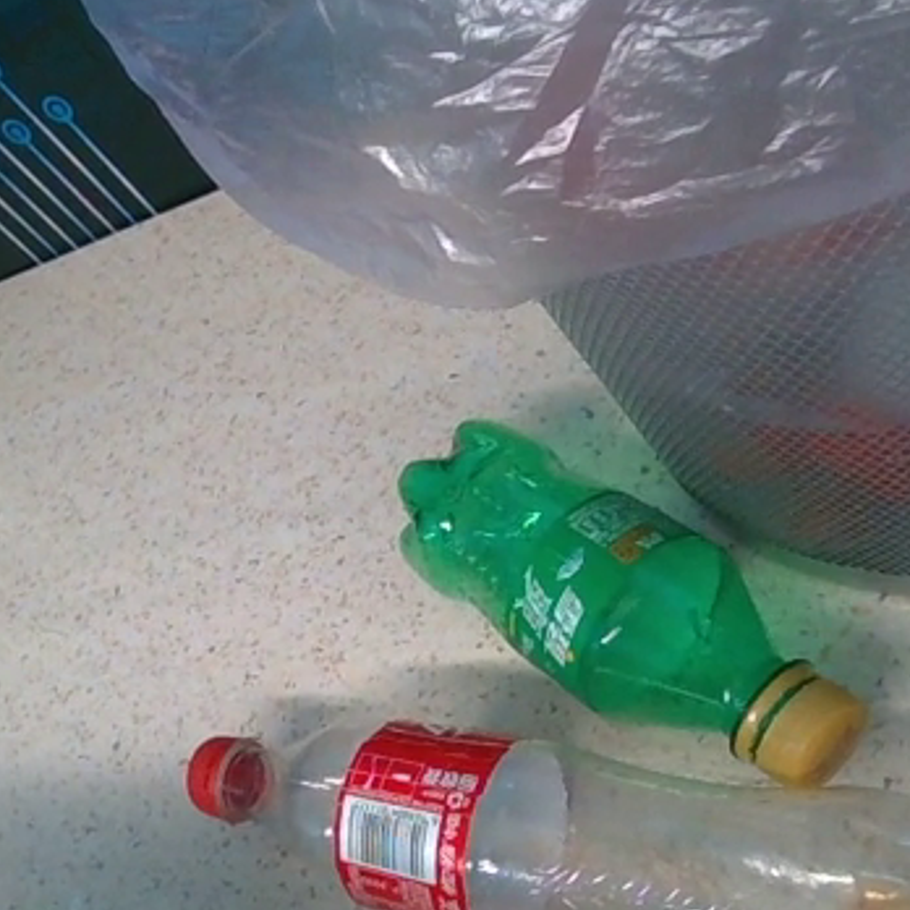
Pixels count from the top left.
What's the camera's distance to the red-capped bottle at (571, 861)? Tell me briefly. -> Roughly 27.0 cm from the viewpoint.
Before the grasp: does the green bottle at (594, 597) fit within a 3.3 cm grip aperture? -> no
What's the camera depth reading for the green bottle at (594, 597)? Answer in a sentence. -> It's roughly 29.0 cm from the lens.
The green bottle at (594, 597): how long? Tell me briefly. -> Approximately 16.2 cm.
